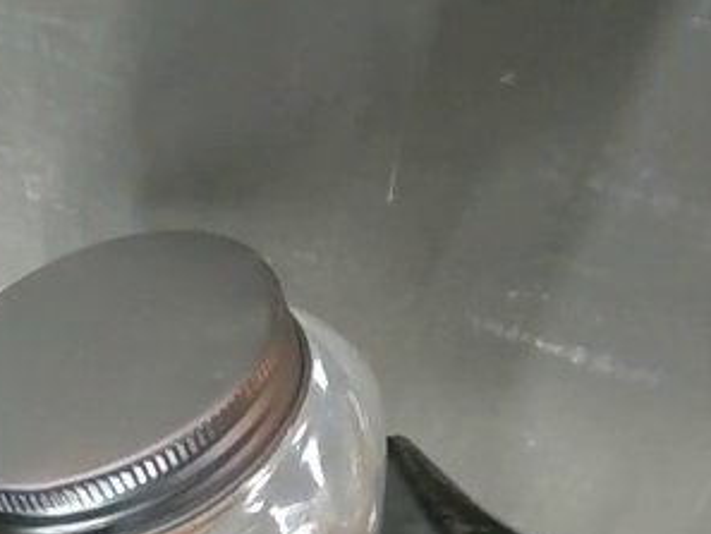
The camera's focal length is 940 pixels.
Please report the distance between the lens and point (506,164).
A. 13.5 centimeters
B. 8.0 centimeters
A
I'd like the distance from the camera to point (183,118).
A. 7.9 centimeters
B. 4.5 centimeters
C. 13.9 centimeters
C
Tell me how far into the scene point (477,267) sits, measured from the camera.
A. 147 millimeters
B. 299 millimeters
A
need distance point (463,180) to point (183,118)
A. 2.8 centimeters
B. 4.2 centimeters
B
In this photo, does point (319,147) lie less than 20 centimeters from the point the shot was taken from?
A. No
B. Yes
B
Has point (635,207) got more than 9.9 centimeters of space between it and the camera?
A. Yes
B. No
A
